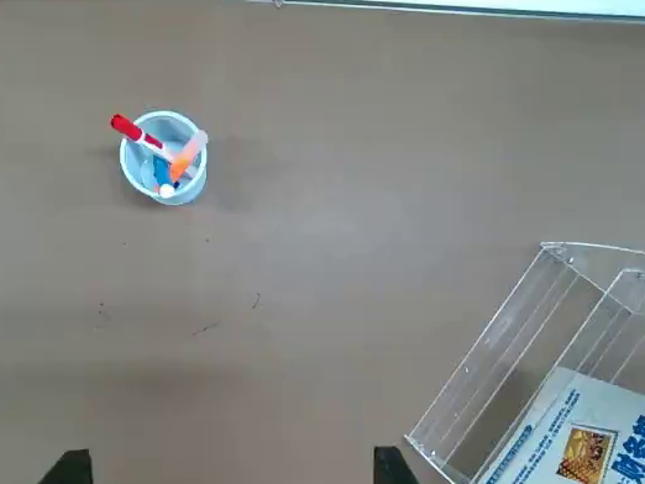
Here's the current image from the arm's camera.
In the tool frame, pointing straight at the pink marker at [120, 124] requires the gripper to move up.
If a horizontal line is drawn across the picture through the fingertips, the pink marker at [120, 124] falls above it.
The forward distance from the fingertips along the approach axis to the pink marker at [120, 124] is 337 millimetres.
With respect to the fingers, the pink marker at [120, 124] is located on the left.
